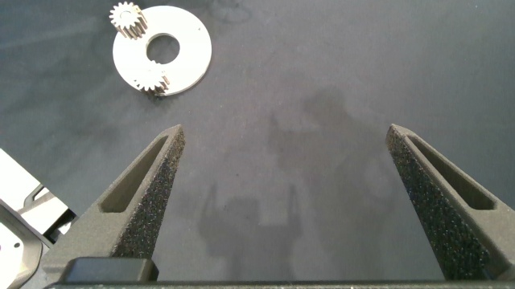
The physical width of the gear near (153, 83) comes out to 3.8cm.
